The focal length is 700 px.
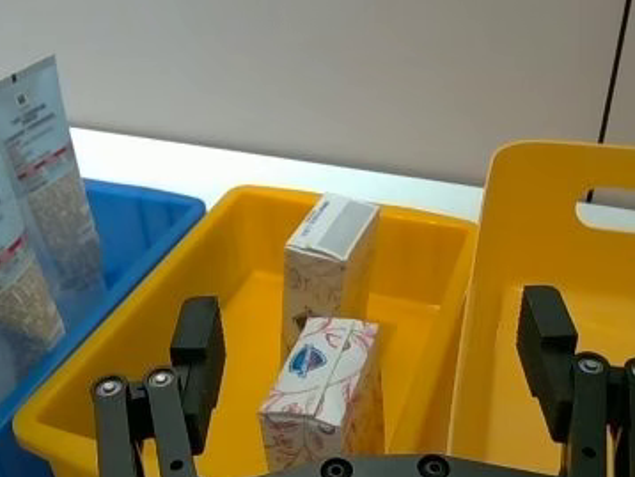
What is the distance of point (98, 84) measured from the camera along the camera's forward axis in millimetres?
708

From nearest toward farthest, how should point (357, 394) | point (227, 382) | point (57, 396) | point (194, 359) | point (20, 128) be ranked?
point (194, 359)
point (357, 394)
point (57, 396)
point (20, 128)
point (227, 382)

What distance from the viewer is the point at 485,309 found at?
456 millimetres

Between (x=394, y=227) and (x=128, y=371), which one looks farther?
(x=394, y=227)

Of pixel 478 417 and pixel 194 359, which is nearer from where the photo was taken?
pixel 194 359

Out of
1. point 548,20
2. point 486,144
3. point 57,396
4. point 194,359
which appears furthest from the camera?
point 486,144

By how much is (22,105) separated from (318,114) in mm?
312

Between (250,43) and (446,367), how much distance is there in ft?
1.213

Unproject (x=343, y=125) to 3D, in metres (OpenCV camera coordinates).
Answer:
(0.024, -0.104, 0.639)

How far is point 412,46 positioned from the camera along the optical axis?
1.852 feet

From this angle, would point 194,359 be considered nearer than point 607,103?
Yes

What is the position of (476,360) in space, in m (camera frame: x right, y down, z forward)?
(0.097, 0.075, 0.425)

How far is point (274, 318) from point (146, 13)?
1.070ft

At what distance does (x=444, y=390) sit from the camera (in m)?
0.363

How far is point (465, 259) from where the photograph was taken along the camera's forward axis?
426mm

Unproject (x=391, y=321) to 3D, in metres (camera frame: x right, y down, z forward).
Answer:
(0.051, 0.057, 0.478)

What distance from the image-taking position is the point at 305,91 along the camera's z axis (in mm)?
629

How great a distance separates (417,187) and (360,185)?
52 mm

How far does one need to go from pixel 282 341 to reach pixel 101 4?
40.2 centimetres

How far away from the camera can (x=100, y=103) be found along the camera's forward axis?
0.722m

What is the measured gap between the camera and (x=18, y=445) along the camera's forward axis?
0.346m

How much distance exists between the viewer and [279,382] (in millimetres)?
290

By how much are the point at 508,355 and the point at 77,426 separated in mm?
263
